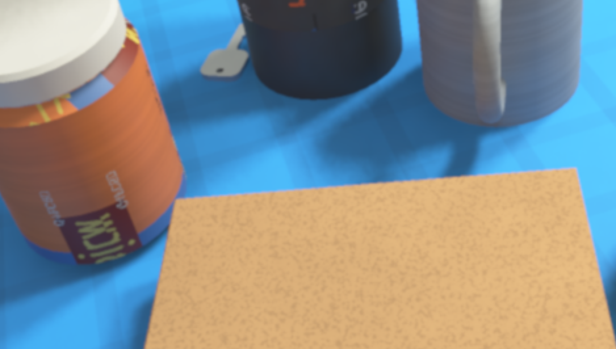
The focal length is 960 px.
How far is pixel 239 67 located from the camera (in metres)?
0.48

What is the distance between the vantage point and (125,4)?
0.55m

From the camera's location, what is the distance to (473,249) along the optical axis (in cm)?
32.3

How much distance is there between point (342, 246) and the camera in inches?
13.12

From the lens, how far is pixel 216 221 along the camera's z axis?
35.2cm

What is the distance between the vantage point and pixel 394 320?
0.31 metres

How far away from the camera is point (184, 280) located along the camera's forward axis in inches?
13.12

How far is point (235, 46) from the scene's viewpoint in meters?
0.49

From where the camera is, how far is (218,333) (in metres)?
0.31
